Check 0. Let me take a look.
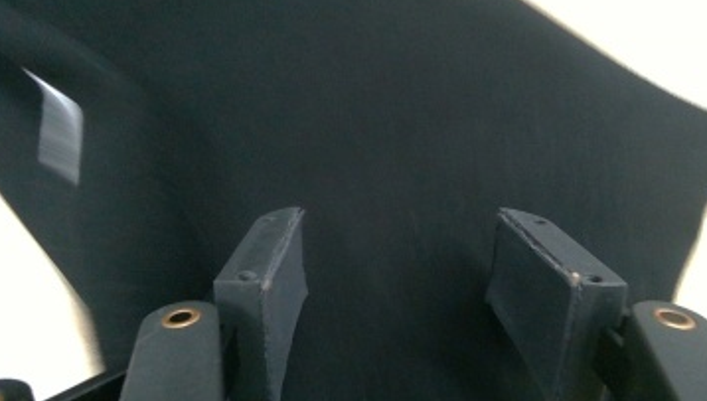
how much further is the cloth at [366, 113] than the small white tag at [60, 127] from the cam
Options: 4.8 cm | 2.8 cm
2.8 cm
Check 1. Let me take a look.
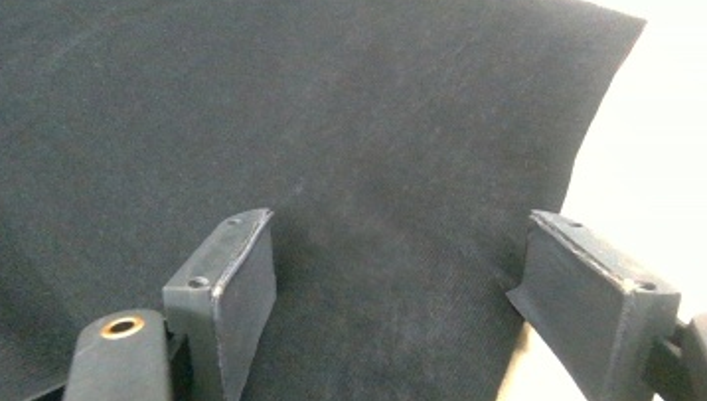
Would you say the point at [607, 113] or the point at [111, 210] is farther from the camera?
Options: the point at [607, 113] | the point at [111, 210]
the point at [607, 113]
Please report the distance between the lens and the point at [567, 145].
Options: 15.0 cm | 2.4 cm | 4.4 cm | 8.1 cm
15.0 cm
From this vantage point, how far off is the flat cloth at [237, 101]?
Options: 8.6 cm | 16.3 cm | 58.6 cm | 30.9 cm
16.3 cm
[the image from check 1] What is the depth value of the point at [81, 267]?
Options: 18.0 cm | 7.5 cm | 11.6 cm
11.6 cm
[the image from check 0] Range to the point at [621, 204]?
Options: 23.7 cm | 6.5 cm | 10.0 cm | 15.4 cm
15.4 cm
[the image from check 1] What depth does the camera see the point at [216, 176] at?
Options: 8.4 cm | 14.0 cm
14.0 cm
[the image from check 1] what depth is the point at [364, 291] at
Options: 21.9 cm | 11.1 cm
11.1 cm
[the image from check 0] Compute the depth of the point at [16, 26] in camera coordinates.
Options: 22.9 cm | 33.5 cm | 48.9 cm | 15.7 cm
15.7 cm
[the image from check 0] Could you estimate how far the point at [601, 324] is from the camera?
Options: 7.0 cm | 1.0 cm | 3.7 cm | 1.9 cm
7.0 cm
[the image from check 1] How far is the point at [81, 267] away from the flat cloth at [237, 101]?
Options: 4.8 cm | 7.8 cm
7.8 cm
